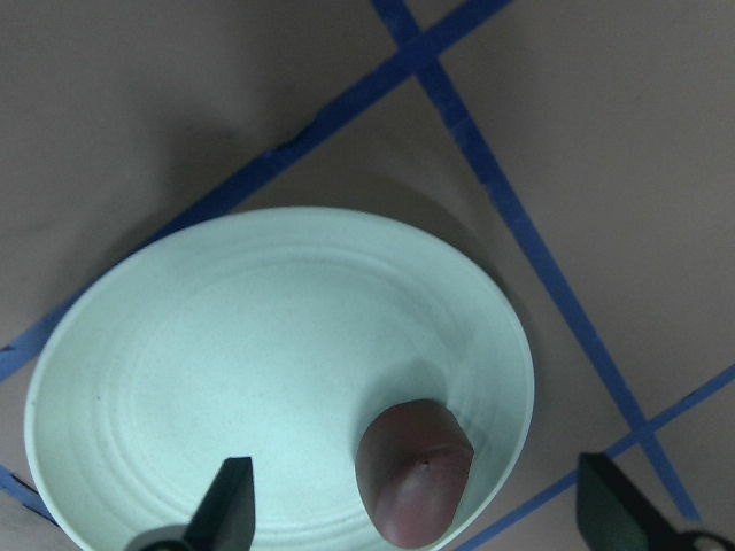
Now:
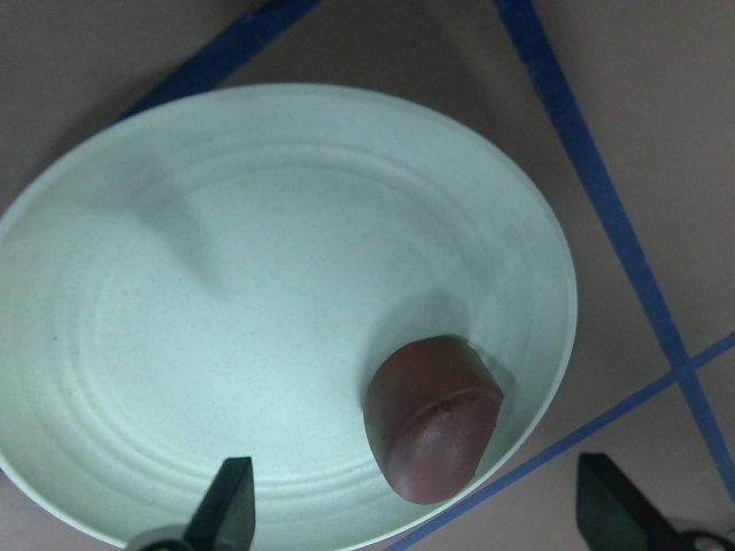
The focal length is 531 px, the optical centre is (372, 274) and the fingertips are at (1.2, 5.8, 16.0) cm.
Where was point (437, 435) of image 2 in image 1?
[416, 485]
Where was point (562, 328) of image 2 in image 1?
[523, 393]
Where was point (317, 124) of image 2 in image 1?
[318, 231]
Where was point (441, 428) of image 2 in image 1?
[420, 479]
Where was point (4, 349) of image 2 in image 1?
[58, 406]
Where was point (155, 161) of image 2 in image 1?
[190, 258]
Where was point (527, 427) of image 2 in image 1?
[499, 480]
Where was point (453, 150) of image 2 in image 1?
[424, 251]
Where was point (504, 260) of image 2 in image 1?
[472, 335]
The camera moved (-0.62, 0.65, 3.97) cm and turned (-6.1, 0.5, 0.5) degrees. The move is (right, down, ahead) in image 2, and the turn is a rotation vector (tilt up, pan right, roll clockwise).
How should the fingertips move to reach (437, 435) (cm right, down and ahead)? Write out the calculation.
In image 1: (416, 485)
Lens distortion: small
With the camera's turn undone = (416, 485) rotated by (6.1, -0.5, -0.5) degrees = (411, 421)
Disparity in x = 411 - 437 = -26 px
Pixels from centre = 411 - 372 = 39 px
Depth = (focal length * move right - pixels from centre * move ahead) / disparity = (531 * (-0.62) - 39 * 3.97) / (-26) = (-329.22 - 154.83) / (-26) = -484.05 / (-26) = 18.6 cm
Right of the camera = (x - centre x) * depth / focal length = (437 - 372) * 18.6 / 531 = 2.3 cm
Down from the camera = (y - centre y) * depth / focal length = (435 - 274) * 18.6 / 531 = 5.6 cm
Offset = (right, down, depth) - fingertips = (2.3, 5.6, 18.6) - (1.2, 5.8, 16.0) = (1.1, -0.2, 2.6) cm
Between the fingers? no
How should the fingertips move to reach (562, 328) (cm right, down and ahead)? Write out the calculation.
In image 1: (523, 393)
Lens distortion: small
With the camera's turn undone = (523, 393) rotated by (6.1, -0.5, -0.5) degrees = (516, 333)
Disparity in x = 516 - 562 = -46 px
Pixels from centre = 516 - 372 = 144 px
Depth = (focal length * move right - pixels from centre * move ahead) / disparity = (531 * (-0.62) - 144 * 3.97) / (-46) = (-329.22 - 571.68) / (-46) = -900.9 / (-46) = 19.6 cm
Right of the camera = (x - centre x) * depth / focal length = (562 - 372) * 19.6 / 531 = 7.0 cm
Down from the camera = (y - centre y) * depth / focal length = (328 - 274) * 19.6 / 531 = 2.0 cm
Offset = (right, down, depth) - fingertips = (7.0, 2.0, 19.6) - (1.2, 5.8, 16.0) = (5.8, -3.8, 3.6) cm
Between the fingers? no
